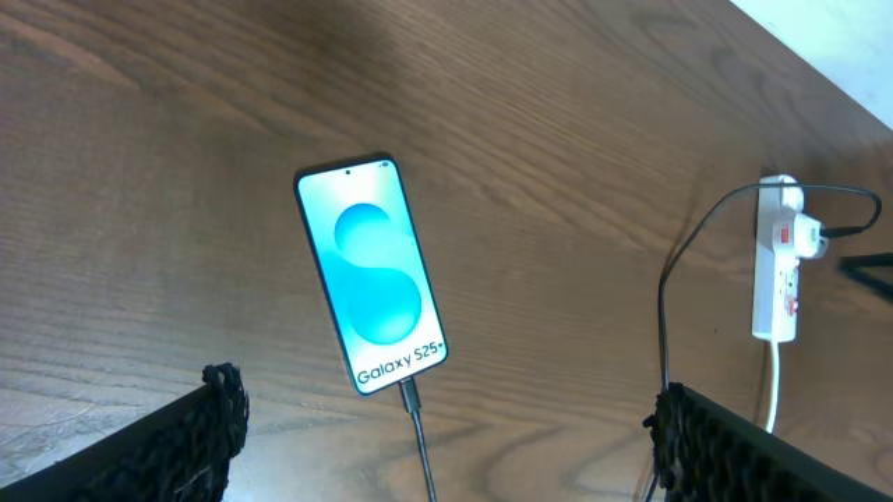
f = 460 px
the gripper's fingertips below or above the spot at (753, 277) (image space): Below
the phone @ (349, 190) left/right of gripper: Left
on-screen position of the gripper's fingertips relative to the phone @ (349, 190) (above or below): Below
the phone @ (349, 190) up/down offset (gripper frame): Down: 3 cm
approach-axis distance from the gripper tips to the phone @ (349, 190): 23 cm
